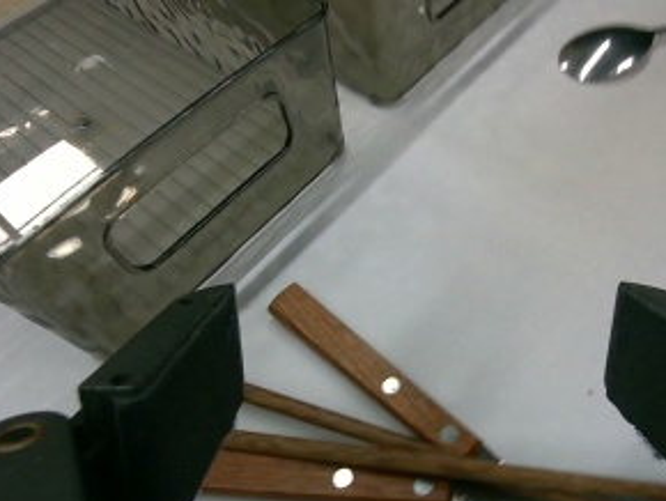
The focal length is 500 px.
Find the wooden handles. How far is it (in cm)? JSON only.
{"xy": [370, 371], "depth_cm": 18.8}
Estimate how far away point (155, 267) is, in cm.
18.9
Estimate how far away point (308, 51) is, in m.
0.192
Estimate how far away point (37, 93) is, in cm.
28.8
